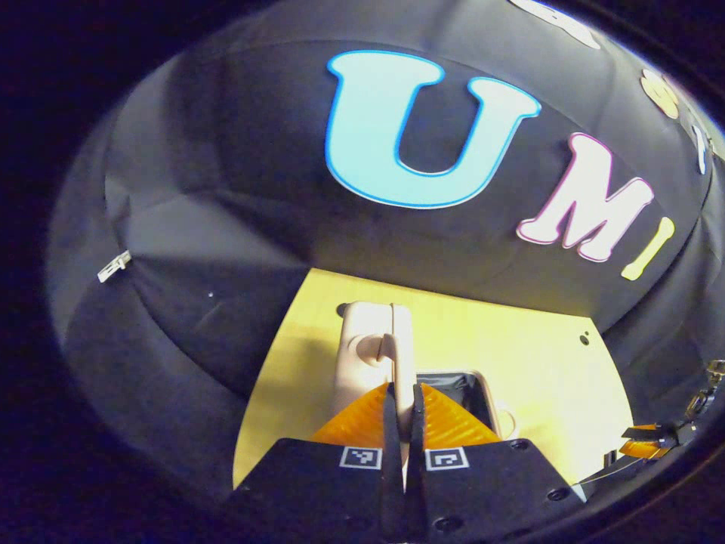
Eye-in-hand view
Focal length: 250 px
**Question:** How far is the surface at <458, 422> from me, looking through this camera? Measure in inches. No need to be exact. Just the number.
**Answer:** 3

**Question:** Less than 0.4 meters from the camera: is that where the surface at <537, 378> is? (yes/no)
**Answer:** No

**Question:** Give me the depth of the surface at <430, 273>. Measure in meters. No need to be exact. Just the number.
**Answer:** 0.60

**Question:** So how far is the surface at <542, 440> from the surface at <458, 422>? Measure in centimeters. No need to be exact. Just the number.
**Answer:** 59

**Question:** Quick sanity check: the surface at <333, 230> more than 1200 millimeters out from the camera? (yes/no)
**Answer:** No

